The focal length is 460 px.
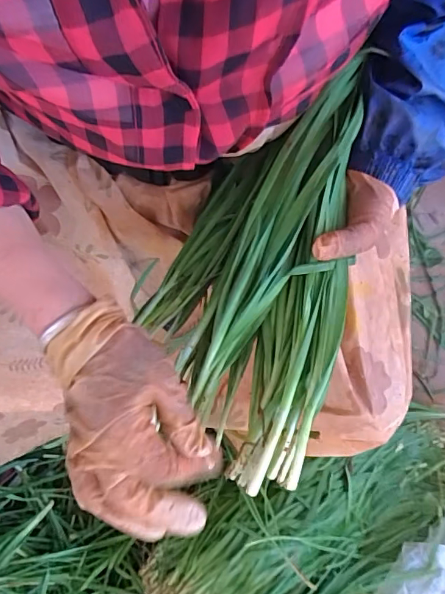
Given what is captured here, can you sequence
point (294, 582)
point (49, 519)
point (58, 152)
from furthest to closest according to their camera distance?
1. point (49, 519)
2. point (294, 582)
3. point (58, 152)

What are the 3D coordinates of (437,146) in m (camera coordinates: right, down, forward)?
(0.159, -0.111, 0.345)

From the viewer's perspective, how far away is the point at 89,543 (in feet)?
2.339

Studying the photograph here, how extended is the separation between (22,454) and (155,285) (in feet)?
1.333

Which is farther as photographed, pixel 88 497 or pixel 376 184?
pixel 376 184

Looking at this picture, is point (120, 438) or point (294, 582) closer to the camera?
point (120, 438)

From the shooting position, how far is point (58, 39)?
20.8 centimetres

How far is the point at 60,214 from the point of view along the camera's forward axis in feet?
1.469

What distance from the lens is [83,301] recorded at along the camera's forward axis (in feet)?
0.959

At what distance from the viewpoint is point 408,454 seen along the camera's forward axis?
29.57 inches

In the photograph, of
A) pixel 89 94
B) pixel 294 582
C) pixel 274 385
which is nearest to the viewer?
pixel 89 94

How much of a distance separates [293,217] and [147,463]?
186mm

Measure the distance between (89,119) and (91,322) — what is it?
117mm

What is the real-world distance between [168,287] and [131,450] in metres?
0.133

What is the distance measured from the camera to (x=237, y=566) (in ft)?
1.972

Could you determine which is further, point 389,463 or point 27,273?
point 389,463

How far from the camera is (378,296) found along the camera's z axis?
42.0 cm

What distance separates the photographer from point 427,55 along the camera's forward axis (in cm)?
34.2

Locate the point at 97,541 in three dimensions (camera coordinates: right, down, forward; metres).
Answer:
(-0.202, 0.397, 0.722)

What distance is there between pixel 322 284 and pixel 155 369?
131 mm

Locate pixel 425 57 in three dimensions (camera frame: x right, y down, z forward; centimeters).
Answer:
(14.6, -17.2, 34.1)

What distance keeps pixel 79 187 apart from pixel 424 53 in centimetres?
28.6

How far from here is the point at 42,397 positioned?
0.525 meters
